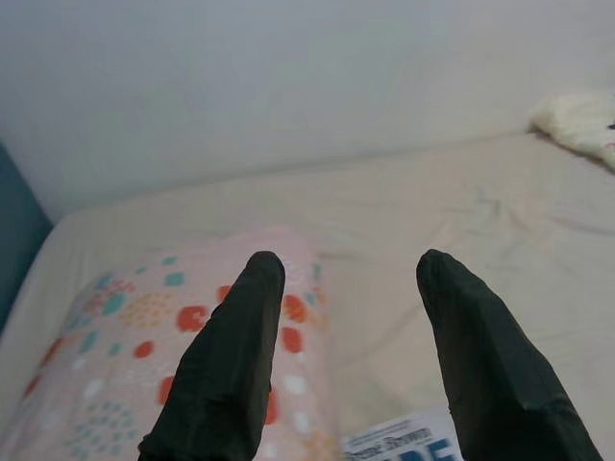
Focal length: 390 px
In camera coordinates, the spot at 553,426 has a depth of 58 mm.
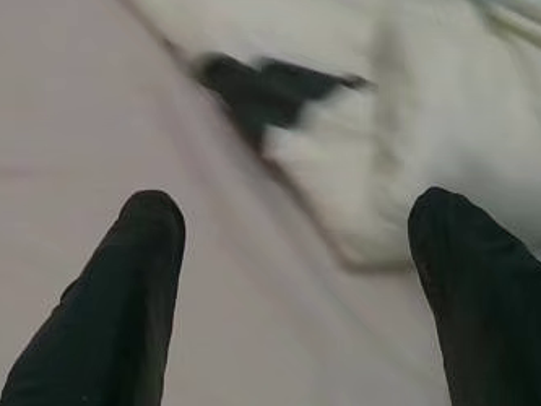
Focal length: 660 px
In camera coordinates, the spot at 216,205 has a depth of 533 mm.
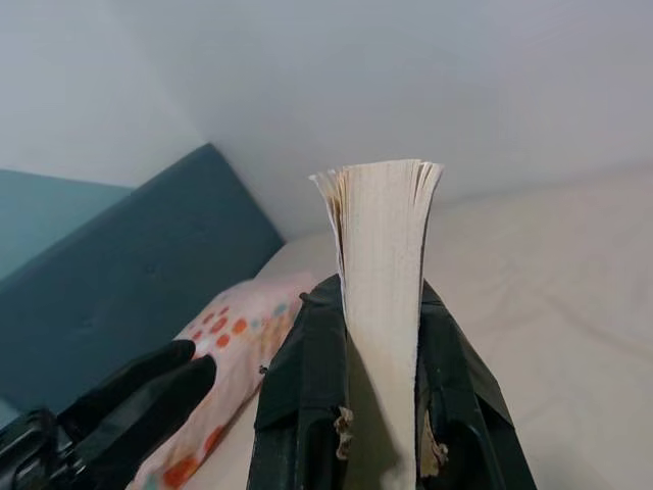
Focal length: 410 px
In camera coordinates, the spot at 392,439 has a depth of 73 mm.
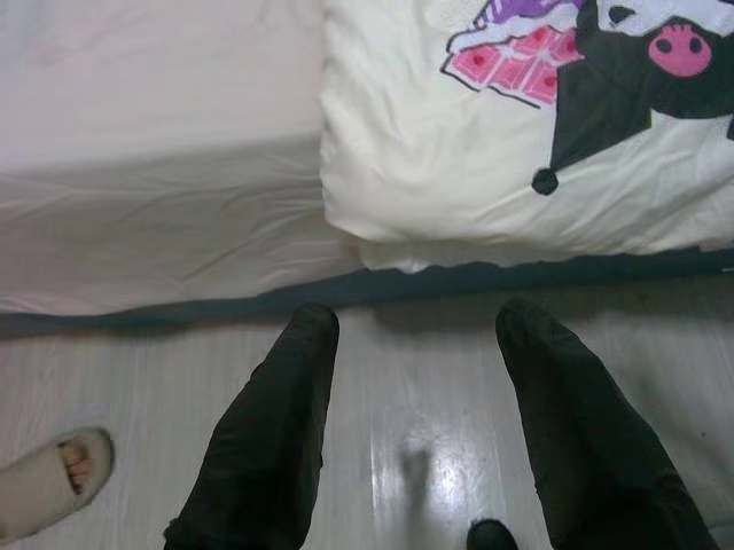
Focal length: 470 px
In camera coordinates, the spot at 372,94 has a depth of 331 mm.
